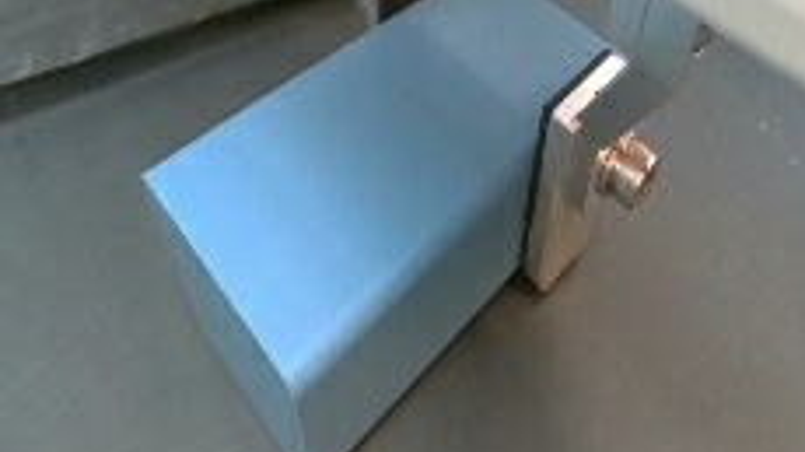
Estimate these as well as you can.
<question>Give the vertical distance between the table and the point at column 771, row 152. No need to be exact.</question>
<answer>Its height is 0 mm.</answer>
